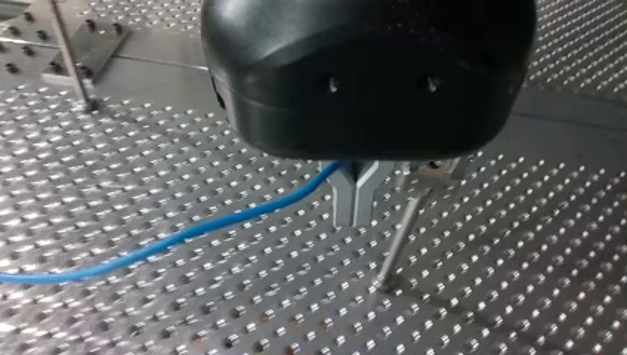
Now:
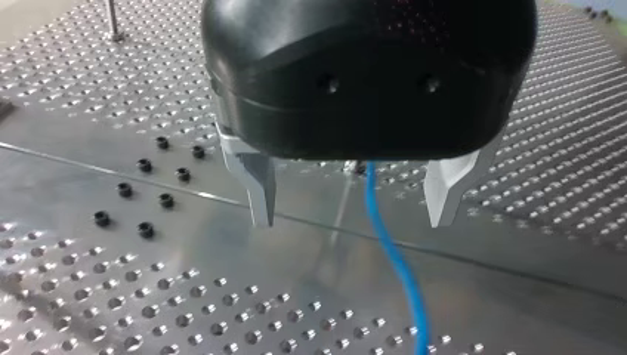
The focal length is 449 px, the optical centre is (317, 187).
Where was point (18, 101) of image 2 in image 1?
[129, 28]
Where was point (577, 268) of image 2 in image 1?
[544, 106]
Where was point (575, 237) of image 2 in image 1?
[544, 88]
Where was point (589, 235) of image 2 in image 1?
[553, 86]
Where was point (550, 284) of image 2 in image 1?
[526, 116]
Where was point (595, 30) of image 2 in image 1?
out of view
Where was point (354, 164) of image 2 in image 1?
hidden
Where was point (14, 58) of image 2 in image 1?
out of view
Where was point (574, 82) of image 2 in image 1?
out of view
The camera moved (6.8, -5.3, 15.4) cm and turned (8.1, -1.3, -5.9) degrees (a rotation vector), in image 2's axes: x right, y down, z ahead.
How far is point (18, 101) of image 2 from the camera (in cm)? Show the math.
Same point in image 1: (129, 28)
Lens distortion: small
Without the rotation = (129, 28) rotated by (-8.1, 1.3, 5.9) degrees = (161, 81)
Disparity in x = 161 - 18 = 143 px
Pixels from centre = 161 - 317 = -156 px
Depth = (focal length × move right - pixels from centre × move ahead) / disparity = (449 × 6.8 - (-156) × 15.4) / 143 = (3053.2 - (-2402.4)) / 143 = 5455.6 / 143 = 38.2 cm
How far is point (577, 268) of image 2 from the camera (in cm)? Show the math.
Same point in image 1: (544, 106)
Lens distortion: small
Without the rotation = (544, 106) rotated by (-8.1, 1.3, 5.9) degrees = (558, 194)
Disparity in y = 194 - 268 = -74 px
Pixels from centre = 194 - 187 = 7 px
Depth = (focal length × move down - pixels from centre × move ahead) / disparity = (449 × (-5.3) - 7 × 15.4) / (-74) = (-2379.7 - 107.8) / (-74) = -2487.5 / (-74) = 33.6 cm
